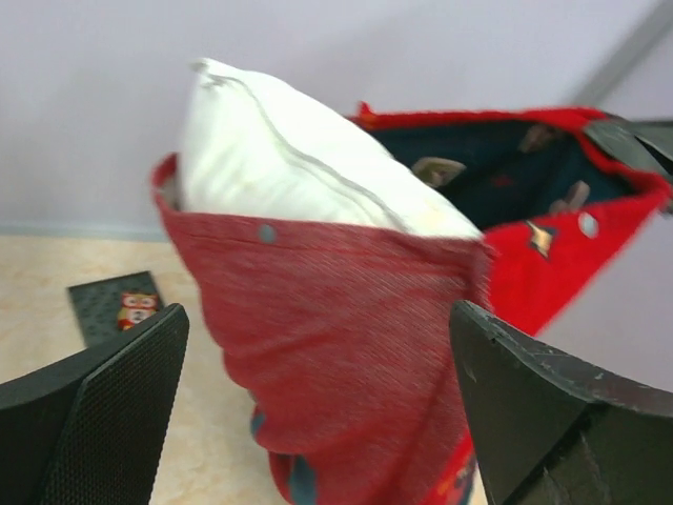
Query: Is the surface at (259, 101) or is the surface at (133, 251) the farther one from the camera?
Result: surface at (133, 251)
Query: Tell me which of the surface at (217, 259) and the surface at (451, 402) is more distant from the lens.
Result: surface at (217, 259)
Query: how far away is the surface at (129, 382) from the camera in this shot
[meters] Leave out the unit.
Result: 0.101
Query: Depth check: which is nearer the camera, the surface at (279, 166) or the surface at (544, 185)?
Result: surface at (279, 166)
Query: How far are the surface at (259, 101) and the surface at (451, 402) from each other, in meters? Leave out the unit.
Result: 0.241
